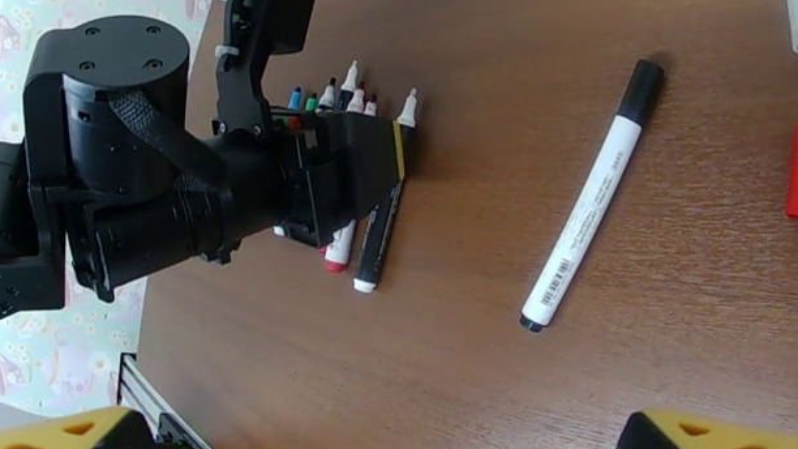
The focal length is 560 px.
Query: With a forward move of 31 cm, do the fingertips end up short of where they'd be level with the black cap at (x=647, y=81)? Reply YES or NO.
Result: NO
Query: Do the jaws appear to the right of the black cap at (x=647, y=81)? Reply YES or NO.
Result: NO
